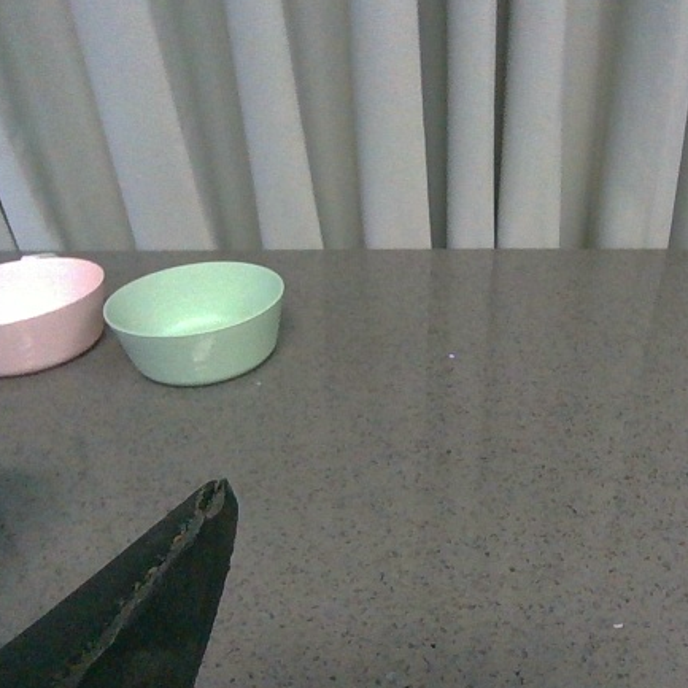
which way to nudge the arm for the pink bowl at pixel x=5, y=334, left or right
left
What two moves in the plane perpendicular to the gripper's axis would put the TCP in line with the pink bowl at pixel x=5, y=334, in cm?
left 27.6 and down 12.3
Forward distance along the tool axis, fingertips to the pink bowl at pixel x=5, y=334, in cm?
27.7
